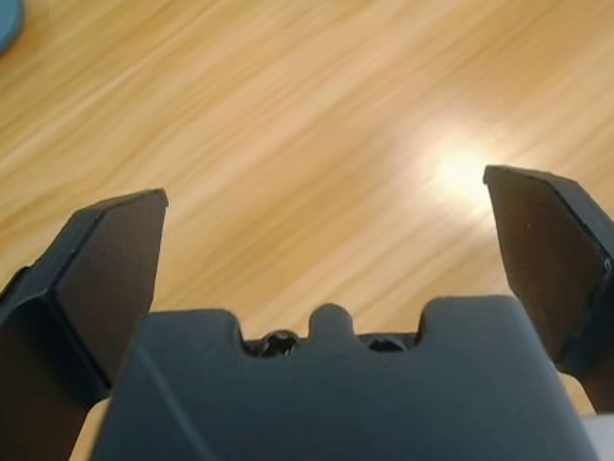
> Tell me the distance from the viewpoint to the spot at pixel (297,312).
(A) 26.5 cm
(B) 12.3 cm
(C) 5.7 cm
A
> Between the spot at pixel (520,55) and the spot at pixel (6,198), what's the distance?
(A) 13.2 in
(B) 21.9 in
A
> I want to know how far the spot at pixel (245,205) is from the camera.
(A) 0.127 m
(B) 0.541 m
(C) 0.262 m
C
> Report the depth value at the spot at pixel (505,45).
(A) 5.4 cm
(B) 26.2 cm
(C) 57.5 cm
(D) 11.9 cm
B
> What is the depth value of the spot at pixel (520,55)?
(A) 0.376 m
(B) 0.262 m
B
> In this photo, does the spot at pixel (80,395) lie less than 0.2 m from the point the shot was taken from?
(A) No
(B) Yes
B
